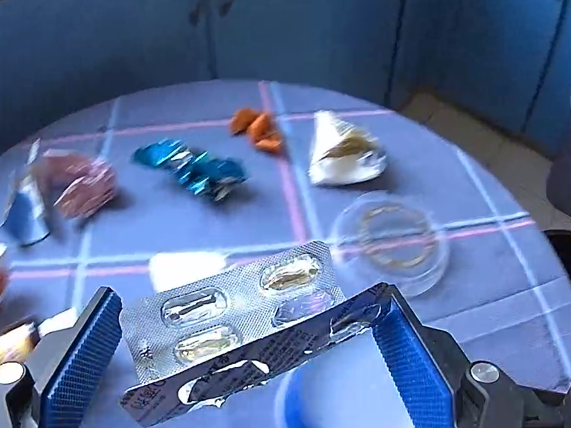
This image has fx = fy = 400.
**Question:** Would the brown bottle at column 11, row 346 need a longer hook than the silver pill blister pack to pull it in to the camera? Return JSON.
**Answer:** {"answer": "yes"}

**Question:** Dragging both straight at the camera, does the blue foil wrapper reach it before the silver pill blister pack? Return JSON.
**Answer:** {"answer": "no"}

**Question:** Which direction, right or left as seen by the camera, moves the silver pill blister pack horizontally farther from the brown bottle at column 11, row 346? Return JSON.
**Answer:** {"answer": "right"}

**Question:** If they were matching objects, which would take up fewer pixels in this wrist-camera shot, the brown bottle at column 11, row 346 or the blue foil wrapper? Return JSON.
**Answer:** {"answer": "the blue foil wrapper"}

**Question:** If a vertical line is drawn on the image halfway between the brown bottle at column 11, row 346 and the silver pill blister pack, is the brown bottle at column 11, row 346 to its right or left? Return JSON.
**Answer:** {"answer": "left"}

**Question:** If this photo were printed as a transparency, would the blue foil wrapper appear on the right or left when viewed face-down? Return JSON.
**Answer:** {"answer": "right"}

